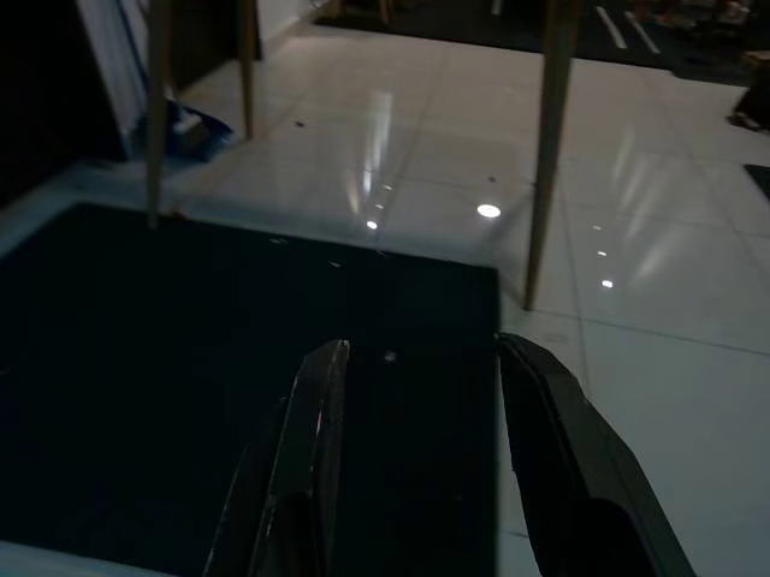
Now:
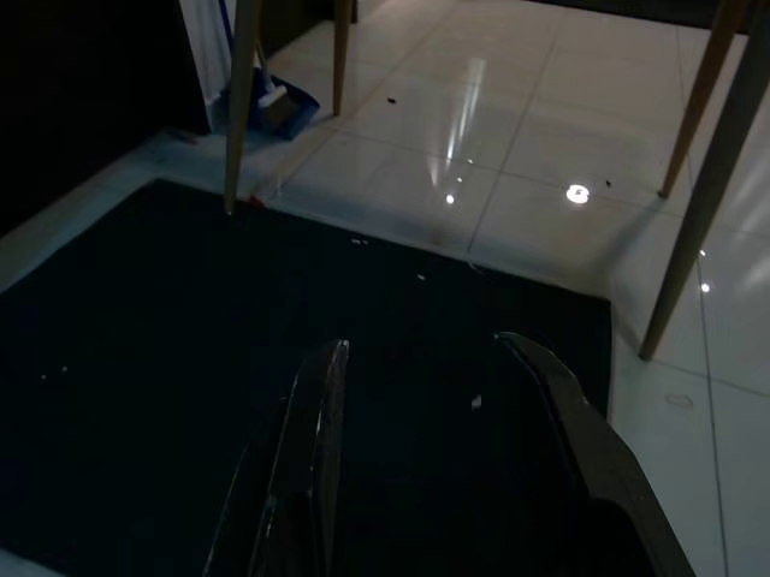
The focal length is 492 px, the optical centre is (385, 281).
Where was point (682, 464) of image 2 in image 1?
hidden
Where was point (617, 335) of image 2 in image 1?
[504, 294]
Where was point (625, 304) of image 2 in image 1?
[510, 271]
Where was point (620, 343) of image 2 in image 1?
[507, 300]
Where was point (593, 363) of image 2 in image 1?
[487, 317]
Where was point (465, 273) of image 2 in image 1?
[374, 258]
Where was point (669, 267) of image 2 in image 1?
[532, 227]
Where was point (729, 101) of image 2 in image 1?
[548, 89]
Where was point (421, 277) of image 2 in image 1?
[336, 264]
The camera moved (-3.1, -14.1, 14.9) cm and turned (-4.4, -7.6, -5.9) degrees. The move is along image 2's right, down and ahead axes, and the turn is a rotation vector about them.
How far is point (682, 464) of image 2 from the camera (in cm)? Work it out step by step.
Same point in image 1: hidden, so can't triangulate
Depth by eye ≈ 88.6 cm
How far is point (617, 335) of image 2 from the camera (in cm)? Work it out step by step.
Same point in image 1: (504, 294)
Lens distortion: small
Corrected for the turn = (504, 294) rotated by (4.4, 7.6, 5.9) degrees = (576, 272)
Disparity in y = 272 - 335 = -63 px
Pixels from centre = 272 - 281 = -9 px
Depth = (focal length * move down - pixels from centre * move ahead) / disparity = (492 * (-14.1) - (-9) * 14.9) / (-63) = (-6937.2 - (-134.1)) / (-63) = -6803.1 / (-63) = 108.0 cm
